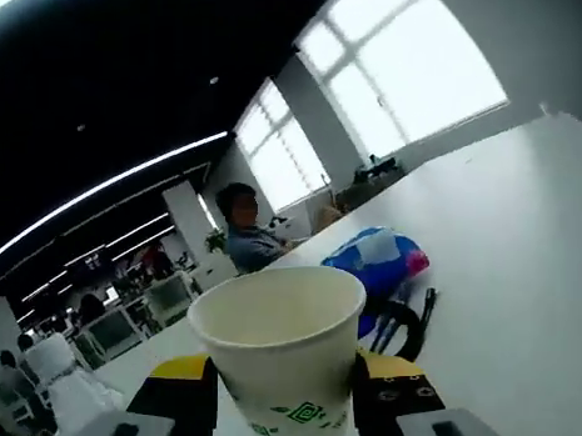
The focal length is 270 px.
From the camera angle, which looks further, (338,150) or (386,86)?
(338,150)

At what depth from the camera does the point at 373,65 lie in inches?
95.82

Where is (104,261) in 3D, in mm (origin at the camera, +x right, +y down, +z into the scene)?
(-2881, 635, 3313)

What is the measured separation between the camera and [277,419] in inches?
3.21

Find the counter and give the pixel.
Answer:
(546, 279)

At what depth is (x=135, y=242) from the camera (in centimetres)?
509.3

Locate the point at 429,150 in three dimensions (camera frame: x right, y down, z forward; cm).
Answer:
(135.7, -67.8, 228.7)

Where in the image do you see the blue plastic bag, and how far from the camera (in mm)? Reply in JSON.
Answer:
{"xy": [373, 261], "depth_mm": 337}

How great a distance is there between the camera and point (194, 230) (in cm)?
559.2

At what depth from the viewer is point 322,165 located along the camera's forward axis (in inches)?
152.87

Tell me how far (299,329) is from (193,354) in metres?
0.487

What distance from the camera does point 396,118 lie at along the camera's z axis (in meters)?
2.535

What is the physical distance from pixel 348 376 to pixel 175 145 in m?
5.338

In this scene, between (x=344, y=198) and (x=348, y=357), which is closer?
(x=348, y=357)

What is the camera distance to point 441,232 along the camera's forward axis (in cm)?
46.2

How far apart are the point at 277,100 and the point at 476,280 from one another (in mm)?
4490

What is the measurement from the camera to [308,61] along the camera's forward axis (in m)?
3.214

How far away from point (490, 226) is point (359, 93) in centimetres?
290.1

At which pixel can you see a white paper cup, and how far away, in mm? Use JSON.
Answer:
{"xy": [278, 354], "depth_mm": 73}

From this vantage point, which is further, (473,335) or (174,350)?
(174,350)
